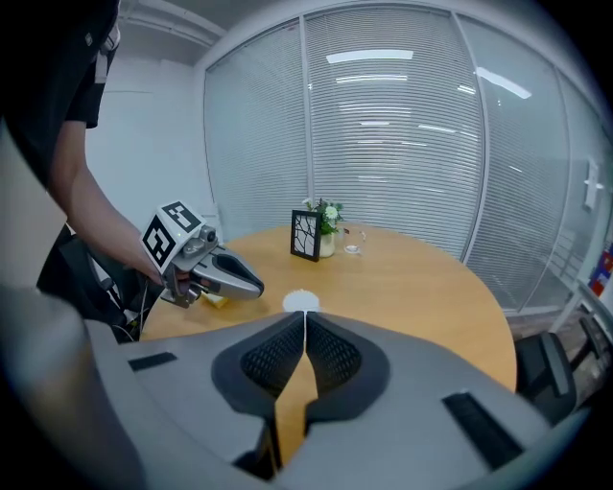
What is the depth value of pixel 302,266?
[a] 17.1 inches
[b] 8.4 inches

[a]

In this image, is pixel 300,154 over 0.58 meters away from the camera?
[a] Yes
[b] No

[a]

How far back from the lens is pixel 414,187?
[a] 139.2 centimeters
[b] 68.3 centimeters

[b]

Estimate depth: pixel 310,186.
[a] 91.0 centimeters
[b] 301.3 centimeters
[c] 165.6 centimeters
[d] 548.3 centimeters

[a]

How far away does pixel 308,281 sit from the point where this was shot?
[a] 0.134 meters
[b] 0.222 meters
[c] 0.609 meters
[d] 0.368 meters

[d]

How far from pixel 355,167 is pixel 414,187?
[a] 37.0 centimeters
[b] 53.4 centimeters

[a]

